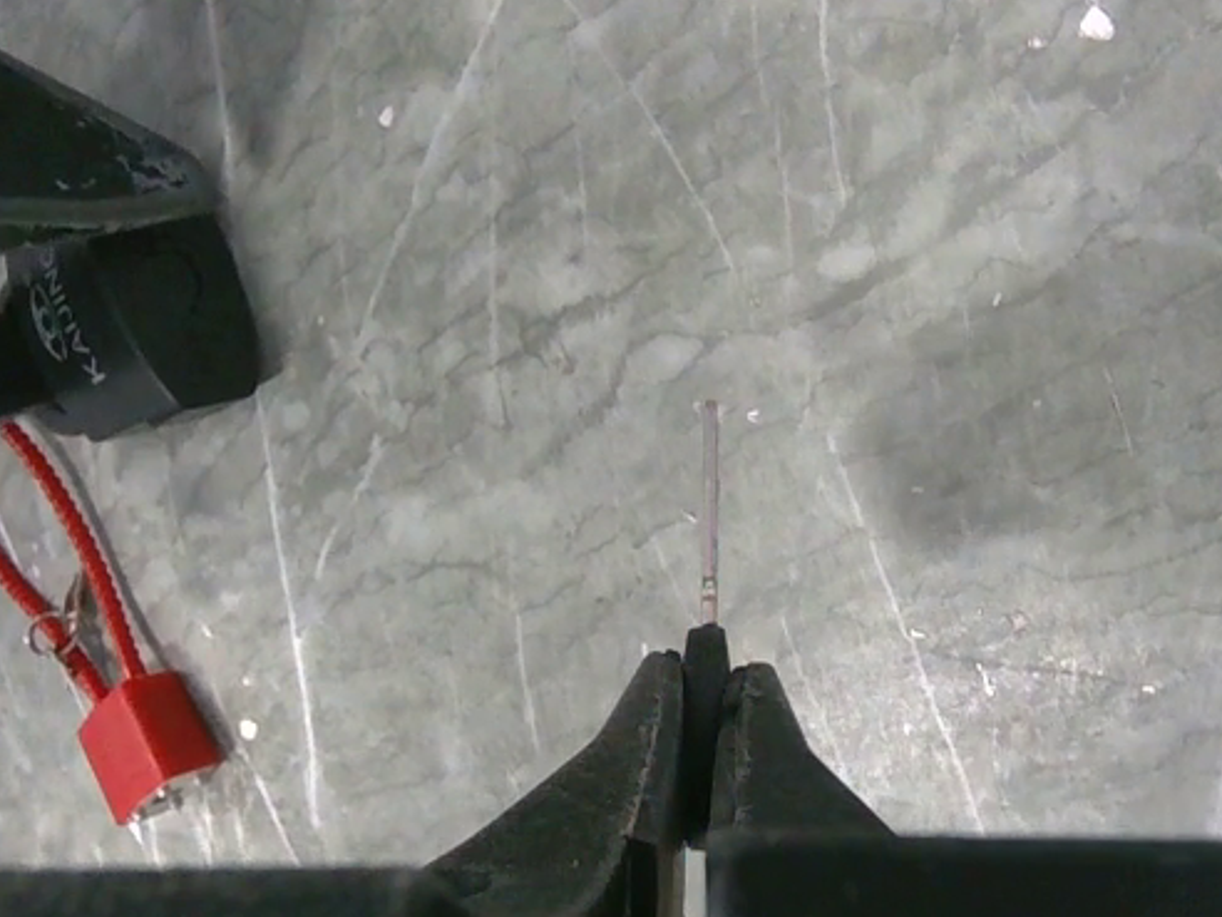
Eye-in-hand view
Query: The little red lock at (147,736) is how far from the camera?
Result: approx. 28.8 cm
Query: How wide does the hand have to open to take the little red lock at (147,736)?
Result: approx. 3.5 cm
